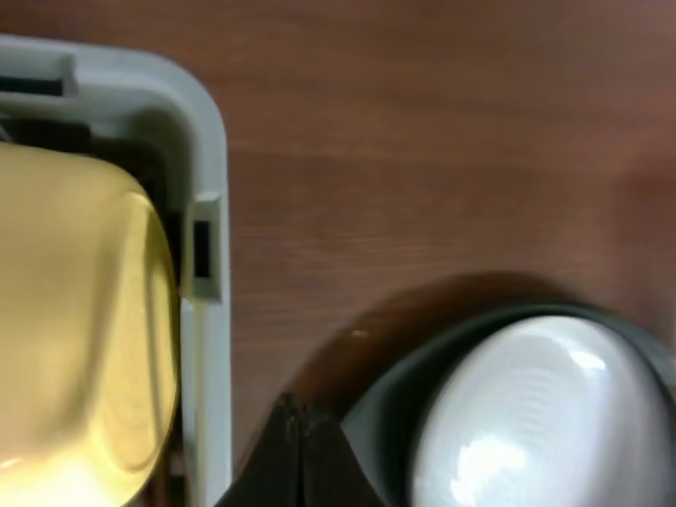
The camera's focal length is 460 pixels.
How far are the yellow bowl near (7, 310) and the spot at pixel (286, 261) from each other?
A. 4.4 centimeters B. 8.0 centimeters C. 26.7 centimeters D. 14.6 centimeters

D

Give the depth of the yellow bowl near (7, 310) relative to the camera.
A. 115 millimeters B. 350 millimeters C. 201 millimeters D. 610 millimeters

A

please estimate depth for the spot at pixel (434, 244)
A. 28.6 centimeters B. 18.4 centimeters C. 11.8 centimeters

A

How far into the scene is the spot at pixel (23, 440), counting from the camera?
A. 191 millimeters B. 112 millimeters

B

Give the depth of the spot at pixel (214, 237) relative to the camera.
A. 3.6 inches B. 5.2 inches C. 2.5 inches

B

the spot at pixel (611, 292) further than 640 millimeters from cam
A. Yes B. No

B

